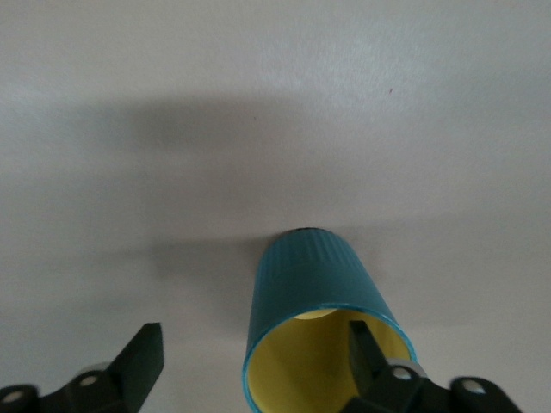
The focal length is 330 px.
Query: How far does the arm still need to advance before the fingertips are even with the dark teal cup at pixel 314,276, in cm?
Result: 0.9 cm
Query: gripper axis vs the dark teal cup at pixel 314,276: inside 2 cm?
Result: no
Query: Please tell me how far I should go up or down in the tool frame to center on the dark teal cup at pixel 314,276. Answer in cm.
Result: 2.4 cm up
